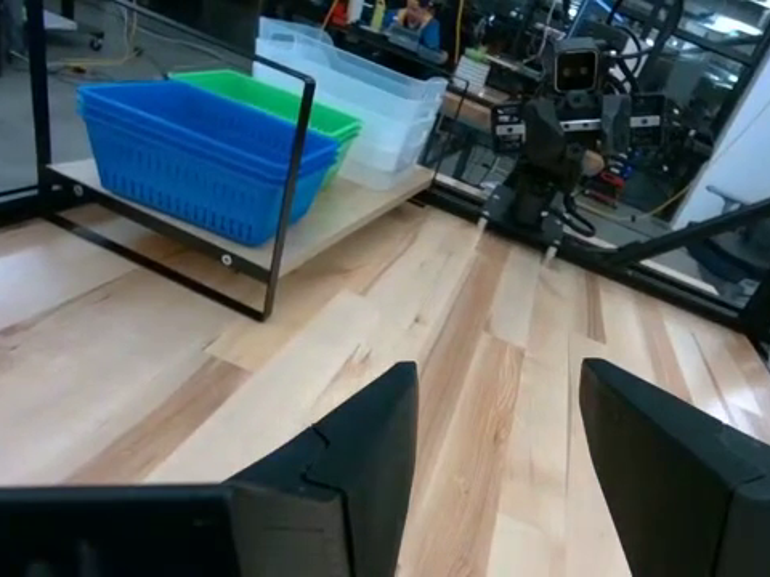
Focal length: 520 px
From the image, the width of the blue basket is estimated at 14.4 centimetres.
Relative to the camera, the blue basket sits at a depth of 34.8 centimetres.
